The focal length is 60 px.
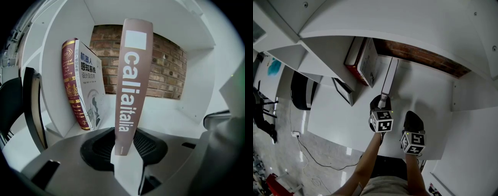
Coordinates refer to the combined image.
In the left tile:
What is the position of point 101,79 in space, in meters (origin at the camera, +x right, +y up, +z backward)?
(-0.101, 0.095, -0.265)

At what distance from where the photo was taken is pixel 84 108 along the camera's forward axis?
0.420 ft

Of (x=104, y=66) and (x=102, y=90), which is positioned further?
(x=104, y=66)

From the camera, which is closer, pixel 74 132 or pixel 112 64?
pixel 74 132

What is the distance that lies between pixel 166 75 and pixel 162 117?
0.319 metres

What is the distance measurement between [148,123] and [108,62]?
40.2 centimetres

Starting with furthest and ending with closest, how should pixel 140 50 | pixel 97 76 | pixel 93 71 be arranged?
pixel 97 76, pixel 93 71, pixel 140 50

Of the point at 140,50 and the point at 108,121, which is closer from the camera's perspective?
the point at 140,50

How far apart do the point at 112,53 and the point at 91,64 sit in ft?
0.734

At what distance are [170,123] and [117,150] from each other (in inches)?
10.89

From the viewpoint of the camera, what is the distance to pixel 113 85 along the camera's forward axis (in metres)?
0.374

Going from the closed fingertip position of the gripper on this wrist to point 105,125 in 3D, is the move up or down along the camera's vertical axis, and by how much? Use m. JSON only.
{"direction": "down", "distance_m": 0.051}

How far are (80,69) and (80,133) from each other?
19.4cm

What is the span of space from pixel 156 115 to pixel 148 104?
0.275 feet

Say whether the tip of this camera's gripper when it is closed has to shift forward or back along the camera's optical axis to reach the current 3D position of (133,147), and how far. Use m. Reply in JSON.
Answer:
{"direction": "forward", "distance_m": 0.027}

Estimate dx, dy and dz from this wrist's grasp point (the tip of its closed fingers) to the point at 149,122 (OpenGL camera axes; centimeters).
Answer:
(11.1, -5.7, -12.9)

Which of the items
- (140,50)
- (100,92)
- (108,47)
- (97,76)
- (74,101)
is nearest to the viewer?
(140,50)

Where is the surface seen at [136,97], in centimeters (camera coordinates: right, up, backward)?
(1.4, 0.2, -5.8)

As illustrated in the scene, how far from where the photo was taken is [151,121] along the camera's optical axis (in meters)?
0.244

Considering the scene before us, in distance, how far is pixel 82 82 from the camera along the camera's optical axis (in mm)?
119

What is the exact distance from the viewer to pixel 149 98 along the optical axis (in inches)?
13.49

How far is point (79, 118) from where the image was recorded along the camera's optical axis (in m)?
0.148

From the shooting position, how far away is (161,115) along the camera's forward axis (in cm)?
29.8

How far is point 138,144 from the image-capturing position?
76 millimetres

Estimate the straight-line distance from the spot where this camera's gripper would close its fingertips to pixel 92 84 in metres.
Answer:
0.161

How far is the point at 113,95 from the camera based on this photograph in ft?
1.056

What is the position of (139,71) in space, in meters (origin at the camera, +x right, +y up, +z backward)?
(0.015, 0.025, -0.049)
